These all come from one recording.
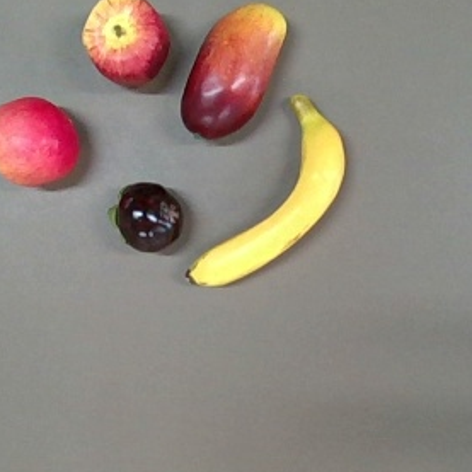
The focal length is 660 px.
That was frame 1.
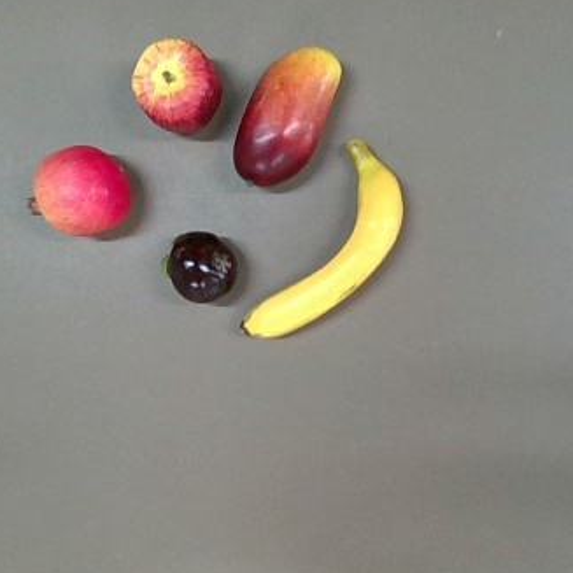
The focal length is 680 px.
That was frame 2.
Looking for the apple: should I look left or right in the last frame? left
